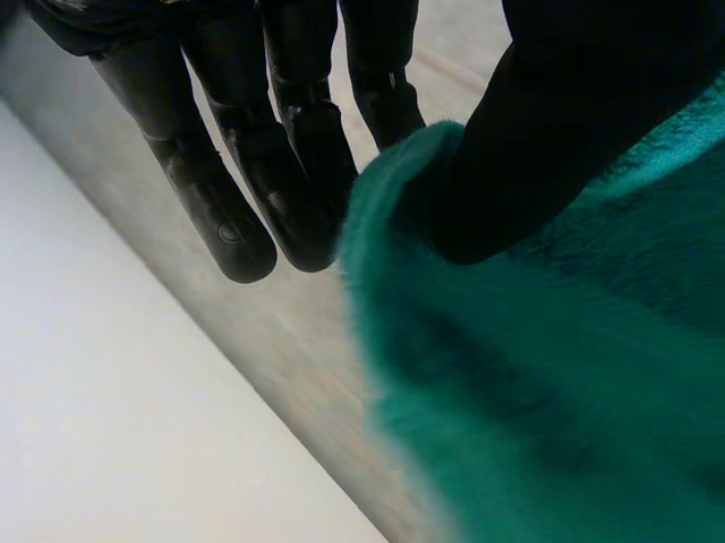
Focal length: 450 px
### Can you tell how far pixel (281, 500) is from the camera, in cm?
61.9

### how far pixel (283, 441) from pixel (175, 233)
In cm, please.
42.7

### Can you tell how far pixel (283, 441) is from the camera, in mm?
678

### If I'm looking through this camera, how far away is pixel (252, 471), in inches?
25.1

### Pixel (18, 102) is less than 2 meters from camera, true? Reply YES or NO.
YES

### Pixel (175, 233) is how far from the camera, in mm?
820

